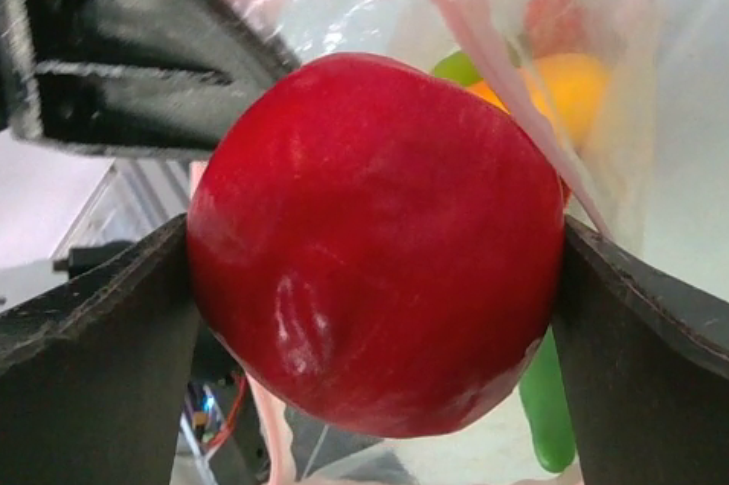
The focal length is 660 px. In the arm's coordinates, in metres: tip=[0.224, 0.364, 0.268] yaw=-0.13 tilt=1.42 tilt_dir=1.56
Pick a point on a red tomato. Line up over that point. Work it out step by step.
Red tomato: at (374, 228)
Going straight down, the gripper lands at: (376, 229)
Error right in the picture ≈ 0.024 m
Error up in the picture ≈ -0.016 m
Picture right, in the arm's axes = (cos(yaw), sin(yaw)) = (cos(-0.13), sin(-0.13)) = (0.992, -0.130)
Picture up, in the arm's axes = (-sin(yaw), cos(yaw)) = (0.130, 0.992)
Move = error right × picture right + error up × picture up = 0.024 × (0.992, -0.130) + (-0.016) × (0.130, 0.992) = (0.022, -0.019) m
New position = tip + move = (0.224, 0.364) + (0.022, -0.019) = (0.246, 0.345) m
Length of the move = √(0.022² + (-0.019)²) = 0.029 m
Lined up before the move (within 0.02 m)? 0.029 ≥ 0.02, so no
